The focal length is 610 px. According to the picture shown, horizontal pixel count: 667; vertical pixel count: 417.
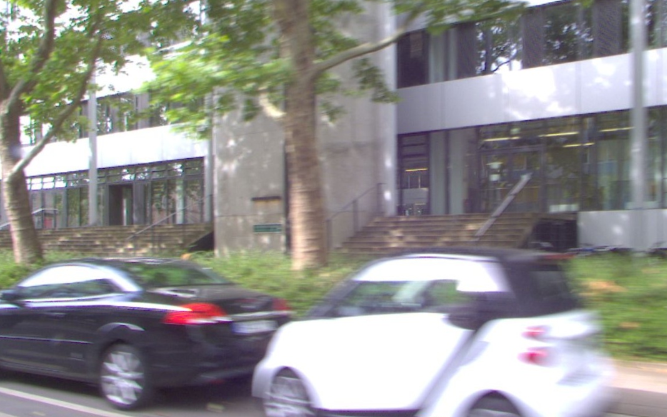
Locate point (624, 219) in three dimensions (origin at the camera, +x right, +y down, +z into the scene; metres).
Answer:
(9.22, 0.32, 18.60)

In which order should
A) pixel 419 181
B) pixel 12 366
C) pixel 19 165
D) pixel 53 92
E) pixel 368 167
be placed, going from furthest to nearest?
pixel 419 181 → pixel 368 167 → pixel 19 165 → pixel 53 92 → pixel 12 366

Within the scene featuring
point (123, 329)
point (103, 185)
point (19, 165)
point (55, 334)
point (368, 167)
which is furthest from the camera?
point (103, 185)

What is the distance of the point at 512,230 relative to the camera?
1571 cm

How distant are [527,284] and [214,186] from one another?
2137cm

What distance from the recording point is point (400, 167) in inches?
942

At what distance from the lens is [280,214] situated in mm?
20870

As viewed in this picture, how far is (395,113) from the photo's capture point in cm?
1956

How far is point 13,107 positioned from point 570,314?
15.4 meters

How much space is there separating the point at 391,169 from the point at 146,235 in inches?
422

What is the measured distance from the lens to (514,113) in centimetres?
2104

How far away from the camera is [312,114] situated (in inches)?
411

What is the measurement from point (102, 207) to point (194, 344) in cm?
3167

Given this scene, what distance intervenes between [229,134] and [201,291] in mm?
16583

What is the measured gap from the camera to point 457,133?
76.8ft

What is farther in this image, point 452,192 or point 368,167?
point 452,192

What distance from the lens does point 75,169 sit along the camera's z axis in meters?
36.8

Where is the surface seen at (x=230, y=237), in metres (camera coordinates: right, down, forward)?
(-3.59, 0.98, 22.25)

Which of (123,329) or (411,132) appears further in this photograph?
(411,132)

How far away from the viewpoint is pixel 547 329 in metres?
3.86

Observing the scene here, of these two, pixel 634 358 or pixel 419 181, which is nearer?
pixel 634 358

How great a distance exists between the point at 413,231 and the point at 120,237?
44.5 ft

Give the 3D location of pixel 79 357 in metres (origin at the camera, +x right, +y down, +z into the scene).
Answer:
(-2.59, 1.49, 6.57)
